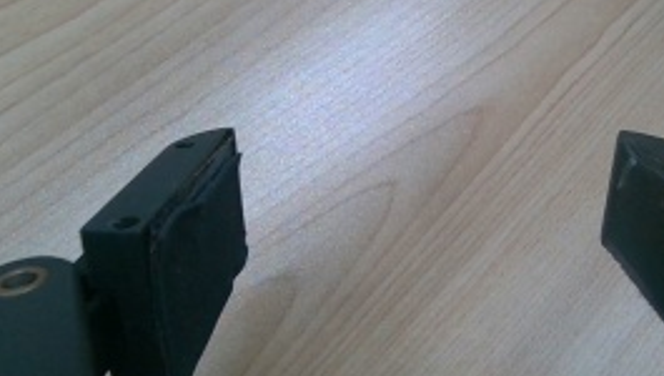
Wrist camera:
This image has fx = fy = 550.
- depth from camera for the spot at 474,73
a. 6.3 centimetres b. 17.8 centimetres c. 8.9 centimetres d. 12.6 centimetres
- b
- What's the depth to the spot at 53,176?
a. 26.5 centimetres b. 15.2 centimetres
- b
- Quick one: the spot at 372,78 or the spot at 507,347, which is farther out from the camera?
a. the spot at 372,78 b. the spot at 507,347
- a
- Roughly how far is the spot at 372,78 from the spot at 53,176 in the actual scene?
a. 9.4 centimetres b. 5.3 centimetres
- a
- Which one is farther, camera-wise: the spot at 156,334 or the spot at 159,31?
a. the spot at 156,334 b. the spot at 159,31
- b
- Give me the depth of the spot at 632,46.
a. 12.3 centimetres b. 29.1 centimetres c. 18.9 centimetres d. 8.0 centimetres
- c
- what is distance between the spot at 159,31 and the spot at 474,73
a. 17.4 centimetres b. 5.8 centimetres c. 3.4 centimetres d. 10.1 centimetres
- d
